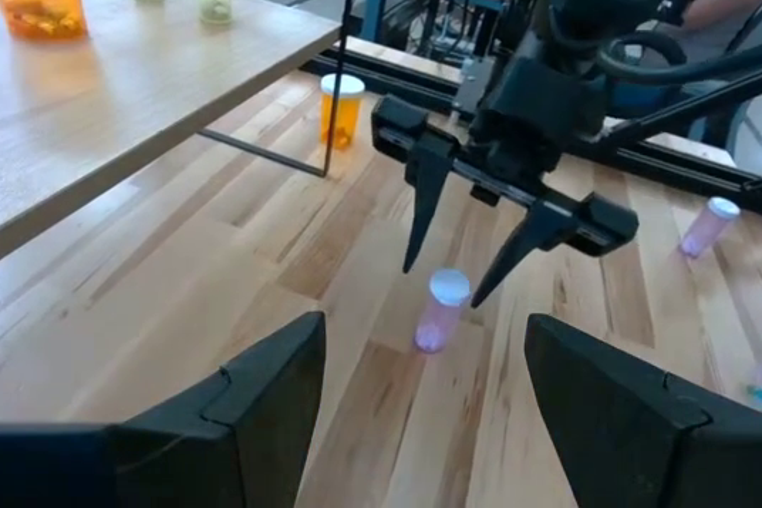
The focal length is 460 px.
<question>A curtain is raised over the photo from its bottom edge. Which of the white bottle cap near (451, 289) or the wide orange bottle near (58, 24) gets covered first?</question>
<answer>the white bottle cap</answer>
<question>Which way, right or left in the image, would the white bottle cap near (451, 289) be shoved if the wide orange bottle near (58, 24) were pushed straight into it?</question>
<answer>right</answer>
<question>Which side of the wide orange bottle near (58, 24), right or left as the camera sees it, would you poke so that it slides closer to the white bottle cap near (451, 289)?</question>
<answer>left</answer>
